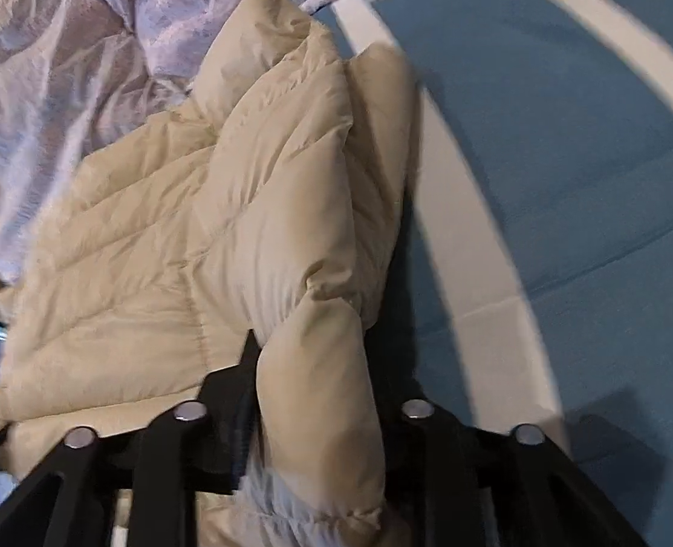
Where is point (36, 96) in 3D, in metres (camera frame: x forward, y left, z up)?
(0.328, 0.390, 0.227)

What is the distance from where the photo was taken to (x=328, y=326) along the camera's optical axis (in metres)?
0.09

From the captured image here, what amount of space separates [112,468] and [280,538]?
0.153ft

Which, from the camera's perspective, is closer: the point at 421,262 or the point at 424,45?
the point at 421,262

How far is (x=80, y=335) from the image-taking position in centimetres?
17.5

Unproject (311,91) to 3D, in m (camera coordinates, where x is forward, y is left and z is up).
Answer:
(0.136, 0.009, 0.072)

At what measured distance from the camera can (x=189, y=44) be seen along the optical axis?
1.016 feet

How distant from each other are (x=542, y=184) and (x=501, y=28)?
0.11m

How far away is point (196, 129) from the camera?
0.22 metres

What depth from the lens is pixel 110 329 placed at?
0.553 feet

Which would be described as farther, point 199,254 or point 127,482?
point 199,254

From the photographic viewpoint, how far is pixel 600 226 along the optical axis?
112 mm

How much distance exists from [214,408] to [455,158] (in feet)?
0.46

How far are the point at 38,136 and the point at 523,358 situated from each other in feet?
1.93

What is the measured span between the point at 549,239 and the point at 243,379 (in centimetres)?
11.5

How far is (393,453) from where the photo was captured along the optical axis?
79 mm

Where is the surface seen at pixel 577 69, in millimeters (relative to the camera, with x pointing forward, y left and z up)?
(131, -118, 93)

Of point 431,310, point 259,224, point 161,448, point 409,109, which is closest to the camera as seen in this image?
point 161,448

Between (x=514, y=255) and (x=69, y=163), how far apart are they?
0.55 metres

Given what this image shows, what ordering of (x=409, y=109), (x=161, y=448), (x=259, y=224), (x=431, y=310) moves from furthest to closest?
(x=409, y=109) > (x=431, y=310) > (x=259, y=224) > (x=161, y=448)

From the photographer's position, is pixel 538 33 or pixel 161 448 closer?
pixel 161 448

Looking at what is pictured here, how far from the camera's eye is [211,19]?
28.6cm

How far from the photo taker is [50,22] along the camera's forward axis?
0.919ft
